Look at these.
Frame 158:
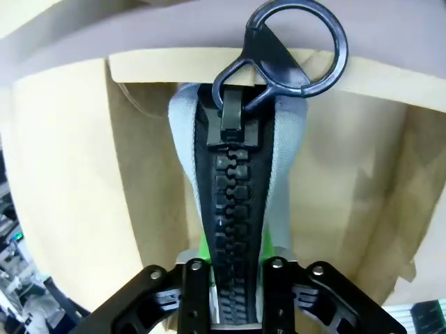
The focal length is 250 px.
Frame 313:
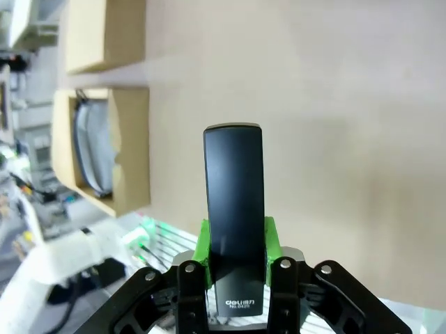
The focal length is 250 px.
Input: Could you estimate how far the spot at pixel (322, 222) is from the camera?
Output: about 0.314 m
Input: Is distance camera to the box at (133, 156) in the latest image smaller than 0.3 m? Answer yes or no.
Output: no
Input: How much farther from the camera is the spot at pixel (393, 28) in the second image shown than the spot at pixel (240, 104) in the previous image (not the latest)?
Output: 0.110 m
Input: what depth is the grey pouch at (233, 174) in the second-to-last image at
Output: about 0.098 m
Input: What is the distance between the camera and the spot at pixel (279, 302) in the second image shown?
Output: about 0.084 m
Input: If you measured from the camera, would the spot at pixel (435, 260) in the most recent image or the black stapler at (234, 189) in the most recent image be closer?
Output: the black stapler at (234, 189) in the most recent image
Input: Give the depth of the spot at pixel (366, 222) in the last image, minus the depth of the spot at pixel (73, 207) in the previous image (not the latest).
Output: 0.115 m
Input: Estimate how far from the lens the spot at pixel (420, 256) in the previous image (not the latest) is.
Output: about 0.207 m
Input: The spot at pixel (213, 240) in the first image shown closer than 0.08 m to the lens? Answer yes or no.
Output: no
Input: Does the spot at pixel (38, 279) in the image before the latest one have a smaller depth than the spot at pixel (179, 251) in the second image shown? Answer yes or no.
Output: no
